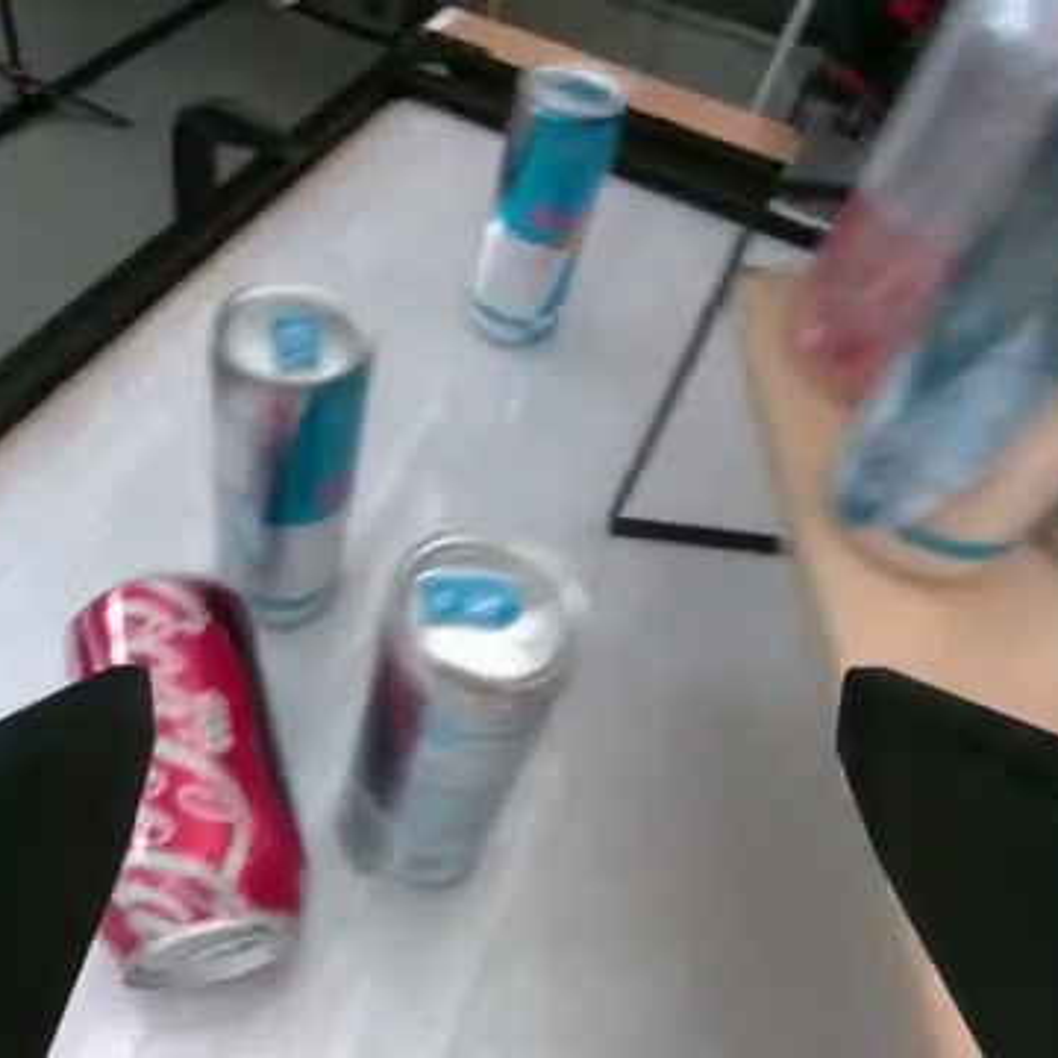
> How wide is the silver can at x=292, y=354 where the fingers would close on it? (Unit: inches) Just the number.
1.9
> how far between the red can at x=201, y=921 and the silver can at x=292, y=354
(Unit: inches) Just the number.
6.6
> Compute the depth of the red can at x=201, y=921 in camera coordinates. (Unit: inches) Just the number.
10.2
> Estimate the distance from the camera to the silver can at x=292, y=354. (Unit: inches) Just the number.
11.8
